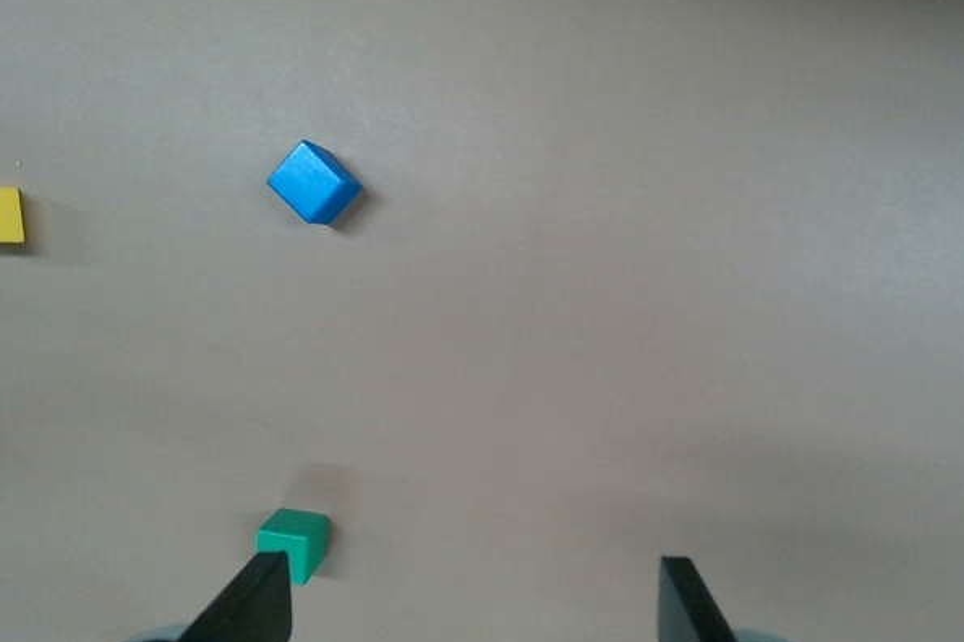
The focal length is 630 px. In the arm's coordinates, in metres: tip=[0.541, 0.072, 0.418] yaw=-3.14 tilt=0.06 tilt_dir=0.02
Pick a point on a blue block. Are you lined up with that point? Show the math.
Blue block: pixel (315, 185)
Spot straight below the gripper: (533, 353)
Gap right in the picture ~ -0.179 m
Gap up in the picture ~ 0.150 m
Picture right, in the arm's axes = (cos(yaw), sin(yaw)) = (cos(-3.14), sin(-3.14)) = (-1.000, -0.002)
Picture up, in the arm's axes = (-sin(yaw), cos(yaw)) = (0.002, -1.000)
Move = gap right * picture right + gap up * picture up = -0.179 * (-1.000, -0.002) + 0.150 * (0.002, -1.000) = (0.179, -0.150) m
Target = tip + move = (0.541, 0.072) + (0.179, -0.150) = (0.720, -0.078) m
Distance to move = sqrt(0.179**2 + (-0.150)**2) = 0.234 m
Lined up (within 0.02 m)? 0.234 >= 0.02, so no
